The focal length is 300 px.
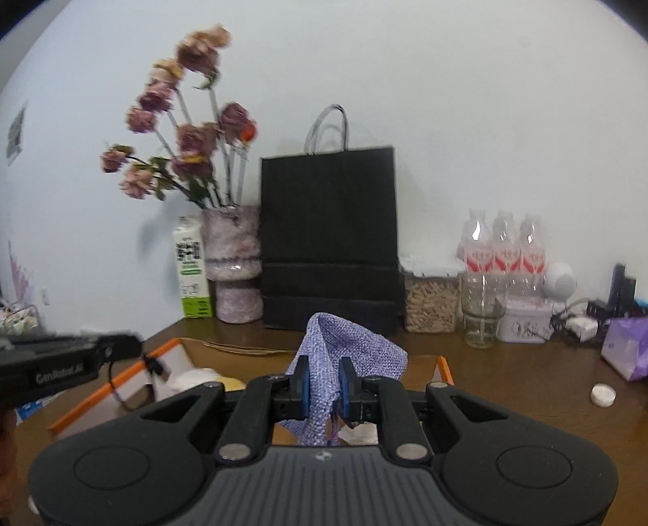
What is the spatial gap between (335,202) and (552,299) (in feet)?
1.555

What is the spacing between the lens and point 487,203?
529 mm

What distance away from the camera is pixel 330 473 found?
0.049m

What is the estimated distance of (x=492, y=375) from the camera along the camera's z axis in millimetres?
367

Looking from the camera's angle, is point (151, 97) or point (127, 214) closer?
point (151, 97)

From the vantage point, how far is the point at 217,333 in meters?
0.566

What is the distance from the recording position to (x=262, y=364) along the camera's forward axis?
1.142 ft

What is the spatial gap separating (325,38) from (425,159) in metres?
0.365

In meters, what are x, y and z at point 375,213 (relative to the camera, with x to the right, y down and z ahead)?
(0.084, -0.129, 0.482)

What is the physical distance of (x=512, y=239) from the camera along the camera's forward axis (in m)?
0.513

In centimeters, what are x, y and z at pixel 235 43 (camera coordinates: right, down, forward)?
(-22.5, -63.0, 54.2)

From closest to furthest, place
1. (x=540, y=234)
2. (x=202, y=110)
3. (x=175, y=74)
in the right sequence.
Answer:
(x=175, y=74), (x=540, y=234), (x=202, y=110)

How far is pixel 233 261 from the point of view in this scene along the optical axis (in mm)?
566

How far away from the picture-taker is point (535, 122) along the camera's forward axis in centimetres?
44.5

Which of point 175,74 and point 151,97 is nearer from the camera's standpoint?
point 151,97

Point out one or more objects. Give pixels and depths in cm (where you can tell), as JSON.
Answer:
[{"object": "open cardboard box", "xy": [121, 380], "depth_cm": 26.0}, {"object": "little white cap", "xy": [602, 395]}, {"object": "milk carton", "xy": [192, 269], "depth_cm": 62.3}, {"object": "purple knitted cloth", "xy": [348, 344], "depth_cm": 15.7}, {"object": "brown bench", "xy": [526, 376], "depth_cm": 34.9}, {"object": "black paper bag", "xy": [328, 238], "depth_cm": 52.0}]

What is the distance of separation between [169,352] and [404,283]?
1.266 feet

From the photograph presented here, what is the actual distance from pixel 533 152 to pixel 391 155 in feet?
1.111
